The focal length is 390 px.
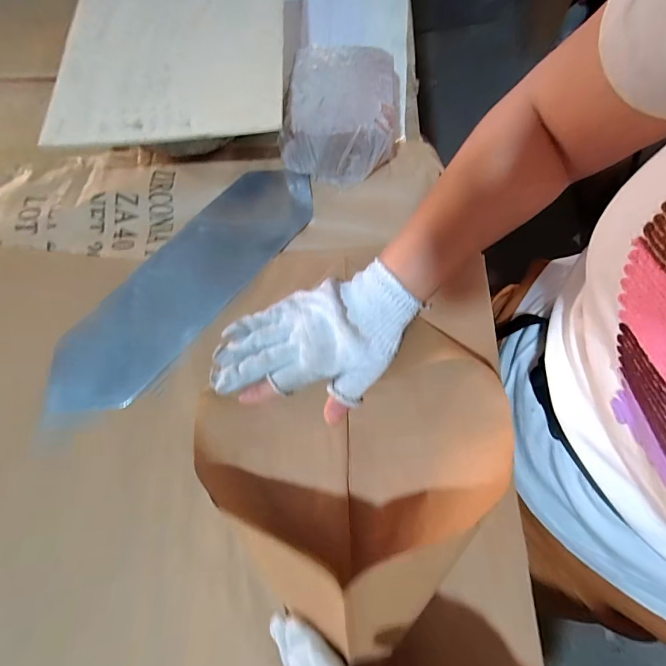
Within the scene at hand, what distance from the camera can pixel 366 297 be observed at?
1.073ft

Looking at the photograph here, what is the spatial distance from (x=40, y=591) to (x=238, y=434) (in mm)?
227

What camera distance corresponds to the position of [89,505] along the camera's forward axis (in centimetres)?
39.0

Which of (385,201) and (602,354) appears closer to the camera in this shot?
(602,354)

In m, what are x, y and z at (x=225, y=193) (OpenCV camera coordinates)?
(-0.121, -0.156, 0.433)

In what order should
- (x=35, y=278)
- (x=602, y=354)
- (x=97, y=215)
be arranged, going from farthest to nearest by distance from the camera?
(x=97, y=215), (x=35, y=278), (x=602, y=354)

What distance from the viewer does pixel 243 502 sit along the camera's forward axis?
11.79 inches

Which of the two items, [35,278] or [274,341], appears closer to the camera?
[274,341]

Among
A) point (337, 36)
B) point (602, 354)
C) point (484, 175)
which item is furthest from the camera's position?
point (337, 36)

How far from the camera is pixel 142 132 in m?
0.379

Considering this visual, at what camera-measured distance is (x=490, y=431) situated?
30.0 cm

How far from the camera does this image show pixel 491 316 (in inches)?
14.10

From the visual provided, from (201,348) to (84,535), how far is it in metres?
0.210

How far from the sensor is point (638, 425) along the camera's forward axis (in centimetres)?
20.3

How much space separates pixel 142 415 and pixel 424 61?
1.592 metres

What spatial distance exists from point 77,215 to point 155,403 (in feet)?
0.763

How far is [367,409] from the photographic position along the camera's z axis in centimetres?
33.7

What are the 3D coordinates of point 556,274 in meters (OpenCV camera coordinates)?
(0.232, -0.060, 0.400)

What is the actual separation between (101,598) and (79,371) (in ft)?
0.663

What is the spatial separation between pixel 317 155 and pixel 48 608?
49.3 cm

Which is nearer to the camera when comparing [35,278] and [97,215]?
[35,278]

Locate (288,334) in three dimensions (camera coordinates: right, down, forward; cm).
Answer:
(-4.0, 0.1, 34.4)

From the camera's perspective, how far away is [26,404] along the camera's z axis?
40.1 centimetres
